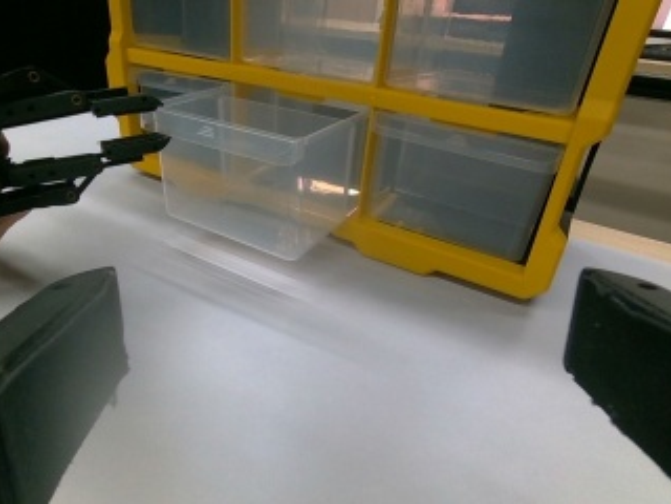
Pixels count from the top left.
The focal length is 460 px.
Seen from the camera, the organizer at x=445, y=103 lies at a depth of 279 mm.
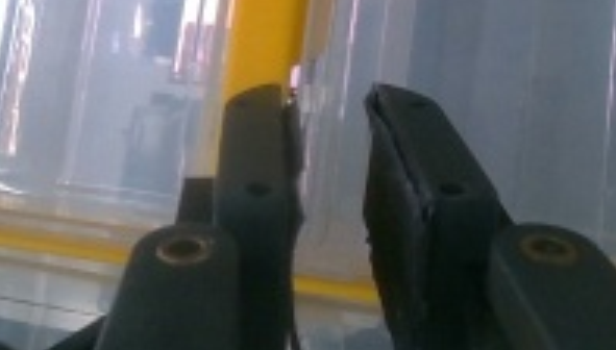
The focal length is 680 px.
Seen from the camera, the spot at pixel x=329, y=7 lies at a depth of 98 mm.
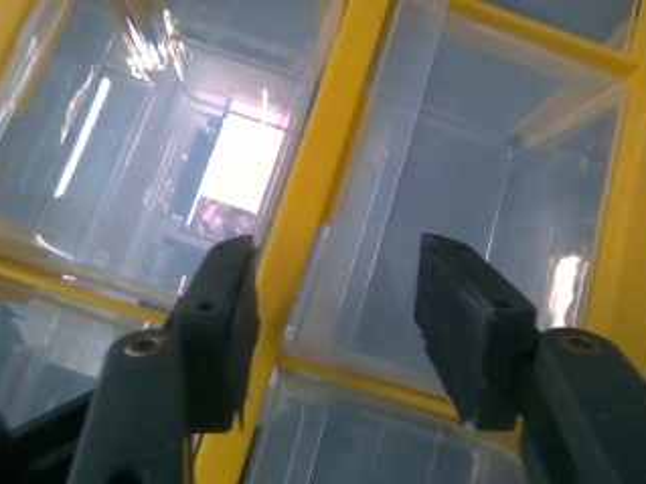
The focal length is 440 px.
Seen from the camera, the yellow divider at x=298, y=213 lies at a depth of 121 mm.
